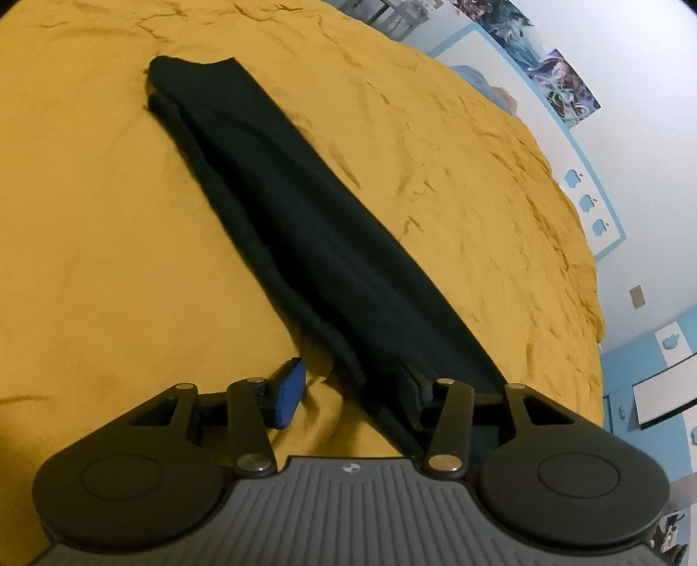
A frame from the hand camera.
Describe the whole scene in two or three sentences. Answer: A dark, folded piece of fabric lies on a wrinkled mustard-yellow cloth surface, with a black gripper visible along the bottom edge. In the background at the right there is a pale wall with blue-bordered panels showing blue apple shapes, and a colorful picture near the top.
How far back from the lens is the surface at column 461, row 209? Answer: 49.2 cm
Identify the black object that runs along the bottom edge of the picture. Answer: It is a robotic or hand-held gripper.
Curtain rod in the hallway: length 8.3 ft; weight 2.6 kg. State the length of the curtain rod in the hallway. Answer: 8.3 ft
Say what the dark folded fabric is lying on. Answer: The yellow cloth.
